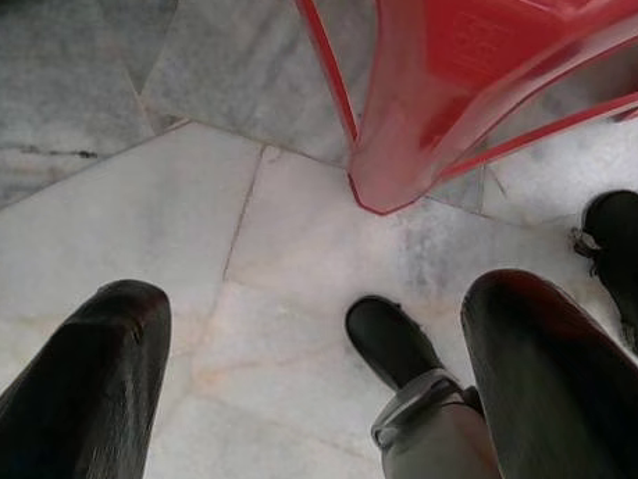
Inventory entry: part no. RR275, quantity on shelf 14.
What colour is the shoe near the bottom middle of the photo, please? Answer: Black
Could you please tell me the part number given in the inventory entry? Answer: The part number is RR275.
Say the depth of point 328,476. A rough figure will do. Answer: Around 0.64 m
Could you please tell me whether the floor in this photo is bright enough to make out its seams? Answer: Yes, the floor is lit well enough for its seams to be seen.
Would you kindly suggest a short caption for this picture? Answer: Looking down at feet on a stone floor
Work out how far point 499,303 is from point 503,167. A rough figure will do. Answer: Around 0.57 m
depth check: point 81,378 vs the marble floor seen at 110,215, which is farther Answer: The marble floor seen at 110,215
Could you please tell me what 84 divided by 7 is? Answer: It is 12
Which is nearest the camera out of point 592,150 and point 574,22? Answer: Point 574,22
